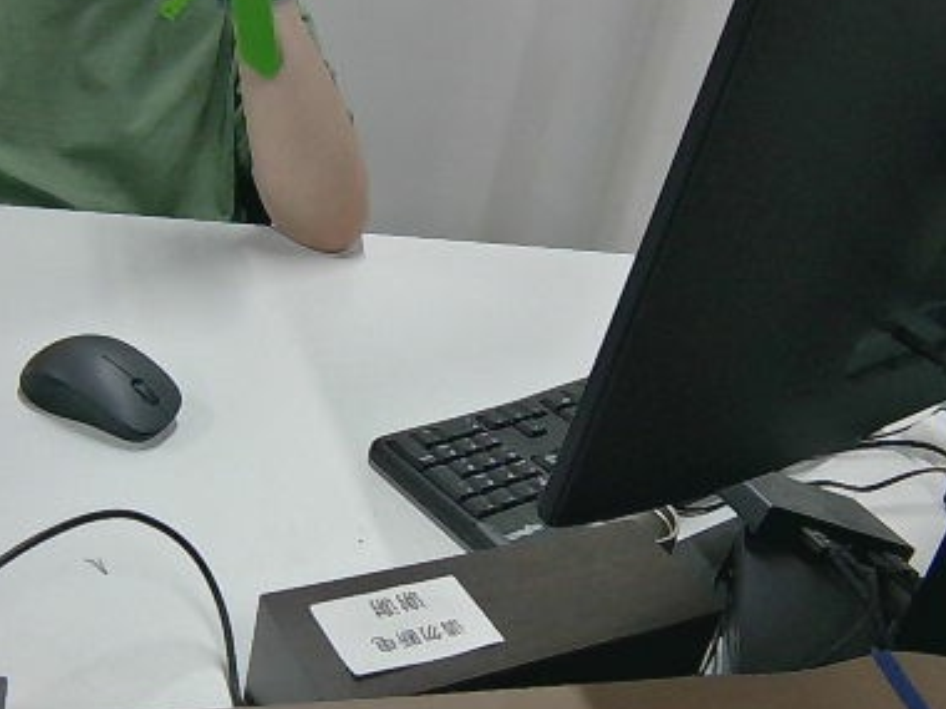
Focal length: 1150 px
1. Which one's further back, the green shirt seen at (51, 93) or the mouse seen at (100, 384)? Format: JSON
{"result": "green shirt"}
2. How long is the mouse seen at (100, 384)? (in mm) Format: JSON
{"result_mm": 99}
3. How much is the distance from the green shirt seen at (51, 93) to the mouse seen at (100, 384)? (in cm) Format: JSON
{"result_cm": 40.2}
